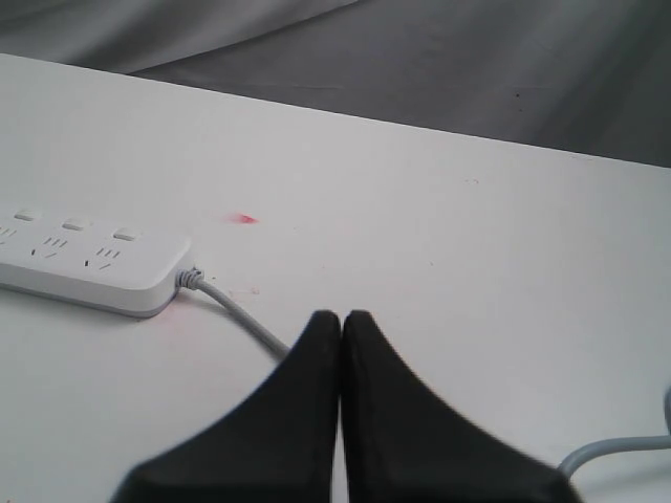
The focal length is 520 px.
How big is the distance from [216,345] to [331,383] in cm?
28.1

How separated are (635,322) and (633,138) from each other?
87.6 centimetres

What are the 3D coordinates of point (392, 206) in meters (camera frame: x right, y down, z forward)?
(0.058, -0.023, 0.515)

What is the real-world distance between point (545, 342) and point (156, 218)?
34.0 centimetres

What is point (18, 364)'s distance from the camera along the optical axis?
32.7 centimetres

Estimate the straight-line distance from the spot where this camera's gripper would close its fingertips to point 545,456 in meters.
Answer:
0.24

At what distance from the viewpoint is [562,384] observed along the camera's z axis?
34.9 cm

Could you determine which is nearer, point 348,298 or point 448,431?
point 448,431

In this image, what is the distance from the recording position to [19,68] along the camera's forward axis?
76.1cm

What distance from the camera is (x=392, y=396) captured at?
0.08 meters

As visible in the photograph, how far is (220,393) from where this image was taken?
32.0 cm

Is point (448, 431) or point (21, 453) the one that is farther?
point (21, 453)

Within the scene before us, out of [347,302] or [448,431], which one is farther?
[347,302]

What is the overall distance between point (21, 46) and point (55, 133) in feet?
3.14

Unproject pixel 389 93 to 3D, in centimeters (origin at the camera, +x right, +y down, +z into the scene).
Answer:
(12.8, -31.9, 121.2)

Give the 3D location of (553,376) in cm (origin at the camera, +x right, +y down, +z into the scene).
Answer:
(14.8, 10.0, 35.4)

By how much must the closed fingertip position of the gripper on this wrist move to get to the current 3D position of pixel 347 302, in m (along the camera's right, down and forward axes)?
(0.008, 0.022, 0.277)

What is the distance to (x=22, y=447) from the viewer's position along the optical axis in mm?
282

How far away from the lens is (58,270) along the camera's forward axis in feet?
1.18

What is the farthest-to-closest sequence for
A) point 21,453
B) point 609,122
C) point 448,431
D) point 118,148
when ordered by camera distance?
point 609,122
point 118,148
point 21,453
point 448,431

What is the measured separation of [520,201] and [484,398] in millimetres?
268

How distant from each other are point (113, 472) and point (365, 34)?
41.46 inches

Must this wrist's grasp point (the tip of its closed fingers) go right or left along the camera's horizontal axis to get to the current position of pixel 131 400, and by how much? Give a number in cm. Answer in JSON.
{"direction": "left", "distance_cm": 12.3}

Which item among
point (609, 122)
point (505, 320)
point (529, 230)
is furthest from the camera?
point (609, 122)

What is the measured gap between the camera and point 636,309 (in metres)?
0.42

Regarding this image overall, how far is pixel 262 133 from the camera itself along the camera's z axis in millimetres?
636

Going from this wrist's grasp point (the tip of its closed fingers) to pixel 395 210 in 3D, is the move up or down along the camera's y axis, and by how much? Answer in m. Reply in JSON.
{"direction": "up", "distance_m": 0.053}
